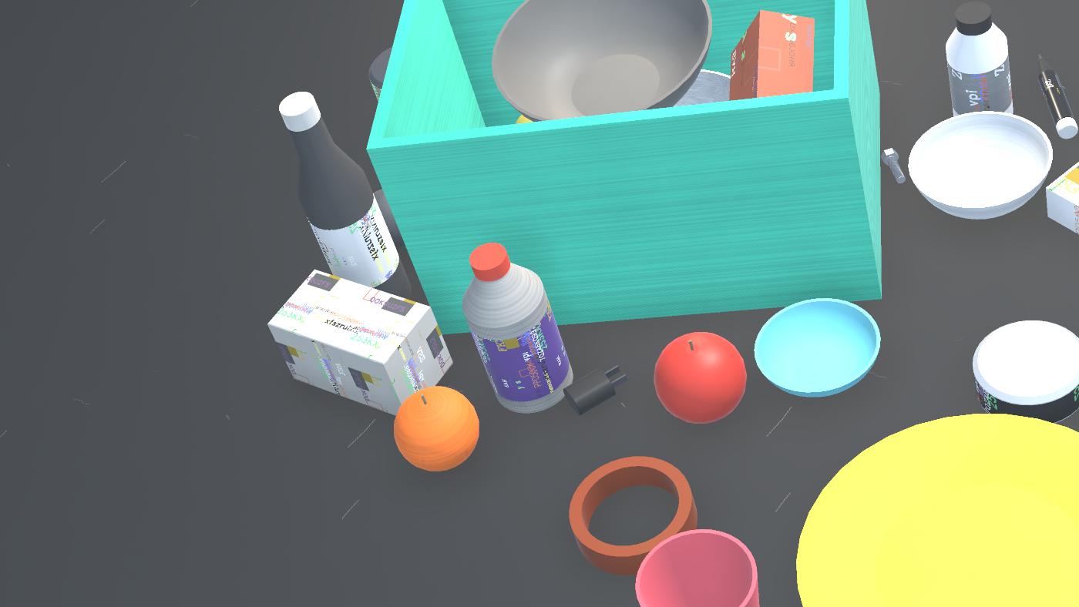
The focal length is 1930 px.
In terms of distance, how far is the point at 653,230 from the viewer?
1559 mm

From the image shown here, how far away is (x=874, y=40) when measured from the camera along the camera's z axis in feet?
5.951

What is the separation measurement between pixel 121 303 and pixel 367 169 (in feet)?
0.870

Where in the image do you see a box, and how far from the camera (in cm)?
[360,341], 159.4 cm

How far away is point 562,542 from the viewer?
1492 millimetres

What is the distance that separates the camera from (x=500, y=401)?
63.15 inches

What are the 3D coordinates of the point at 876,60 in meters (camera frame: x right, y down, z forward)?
(0.313, -0.226, 1.793)

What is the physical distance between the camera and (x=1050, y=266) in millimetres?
1568

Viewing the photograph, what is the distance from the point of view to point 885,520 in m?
1.427

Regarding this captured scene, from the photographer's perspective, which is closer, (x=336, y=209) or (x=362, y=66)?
(x=336, y=209)

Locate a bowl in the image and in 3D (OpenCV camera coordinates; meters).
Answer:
(818,347), at (0.226, 0.035, 1.562)

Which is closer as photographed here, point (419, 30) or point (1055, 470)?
point (1055, 470)

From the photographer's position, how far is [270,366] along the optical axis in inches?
67.13

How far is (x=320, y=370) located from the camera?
164.5 cm

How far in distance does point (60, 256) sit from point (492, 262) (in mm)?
573

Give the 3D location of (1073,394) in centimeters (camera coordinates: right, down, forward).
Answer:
(39.9, 6.8, 144.0)

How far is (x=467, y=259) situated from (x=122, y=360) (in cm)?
36.3

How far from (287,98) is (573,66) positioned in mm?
248

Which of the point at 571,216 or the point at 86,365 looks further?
the point at 86,365
